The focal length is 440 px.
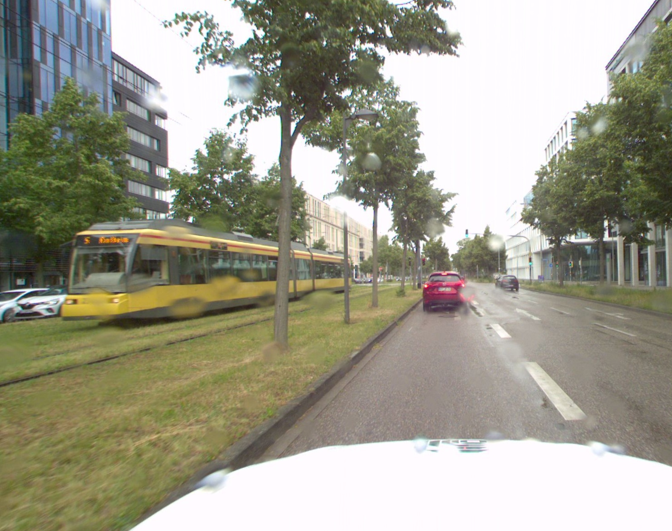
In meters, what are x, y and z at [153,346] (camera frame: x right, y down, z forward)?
(-3.54, 1.64, 10.22)

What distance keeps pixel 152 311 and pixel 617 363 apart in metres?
13.5

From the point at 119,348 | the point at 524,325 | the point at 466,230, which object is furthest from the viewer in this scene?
the point at 466,230

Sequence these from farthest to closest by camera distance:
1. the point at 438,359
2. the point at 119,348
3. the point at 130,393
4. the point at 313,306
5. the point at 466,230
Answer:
1. the point at 466,230
2. the point at 313,306
3. the point at 119,348
4. the point at 438,359
5. the point at 130,393

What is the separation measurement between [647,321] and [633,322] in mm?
561

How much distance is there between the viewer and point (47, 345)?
11.7 meters

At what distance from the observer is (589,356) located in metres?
6.95

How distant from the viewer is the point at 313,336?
10.4 metres

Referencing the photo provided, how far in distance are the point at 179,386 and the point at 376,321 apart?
272 inches

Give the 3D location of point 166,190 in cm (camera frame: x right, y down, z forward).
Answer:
(-924, -428, 2885)

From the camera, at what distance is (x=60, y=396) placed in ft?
21.0

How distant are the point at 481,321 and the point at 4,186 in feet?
93.0

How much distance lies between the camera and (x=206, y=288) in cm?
1765

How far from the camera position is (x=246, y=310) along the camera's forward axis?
20839 mm

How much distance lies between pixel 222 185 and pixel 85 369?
24413 millimetres

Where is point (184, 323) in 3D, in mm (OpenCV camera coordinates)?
(-4524, 1815, 15538)

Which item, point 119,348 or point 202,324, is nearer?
point 119,348

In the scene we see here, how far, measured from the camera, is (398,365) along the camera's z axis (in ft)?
23.7

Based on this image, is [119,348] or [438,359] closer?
[438,359]

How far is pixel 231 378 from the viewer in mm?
6396

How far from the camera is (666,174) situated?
51.7 feet

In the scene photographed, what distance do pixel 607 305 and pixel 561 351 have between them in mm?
13182

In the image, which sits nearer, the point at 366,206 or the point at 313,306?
the point at 366,206
